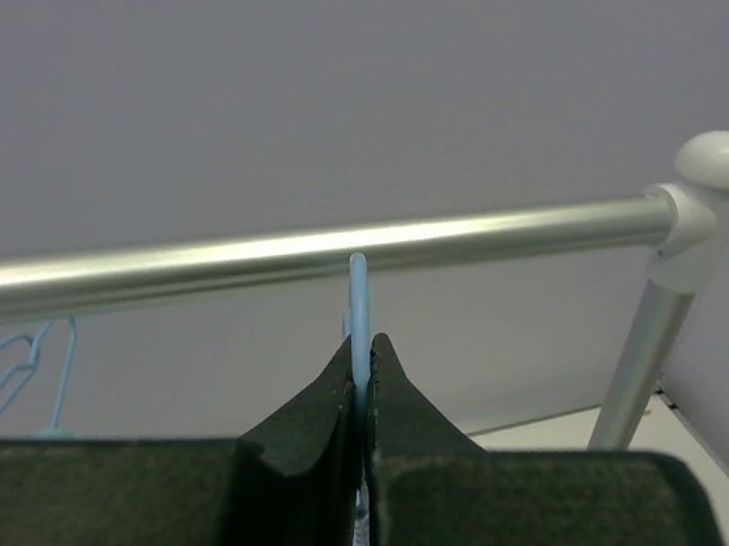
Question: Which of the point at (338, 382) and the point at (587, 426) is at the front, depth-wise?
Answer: the point at (338, 382)

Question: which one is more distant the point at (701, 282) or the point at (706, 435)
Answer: the point at (706, 435)

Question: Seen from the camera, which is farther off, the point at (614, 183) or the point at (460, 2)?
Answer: the point at (614, 183)

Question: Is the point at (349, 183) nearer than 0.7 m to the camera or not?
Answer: yes

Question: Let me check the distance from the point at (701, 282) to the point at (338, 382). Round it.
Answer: approximately 0.18 m

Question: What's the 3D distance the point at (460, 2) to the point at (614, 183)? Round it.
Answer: approximately 0.27 m

